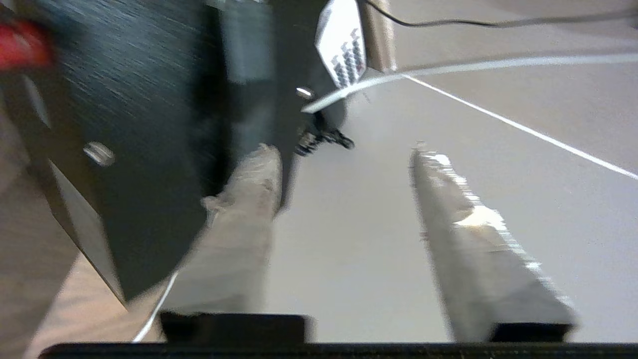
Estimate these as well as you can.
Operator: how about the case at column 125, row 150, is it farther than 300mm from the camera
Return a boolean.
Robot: false
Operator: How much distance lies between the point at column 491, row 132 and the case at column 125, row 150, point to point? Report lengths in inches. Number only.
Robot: 18.2
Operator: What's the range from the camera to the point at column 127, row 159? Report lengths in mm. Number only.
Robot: 195
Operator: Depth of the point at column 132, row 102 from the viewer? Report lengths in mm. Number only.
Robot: 180
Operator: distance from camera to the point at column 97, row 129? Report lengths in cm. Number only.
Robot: 17.3
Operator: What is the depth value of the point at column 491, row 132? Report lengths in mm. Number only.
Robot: 467
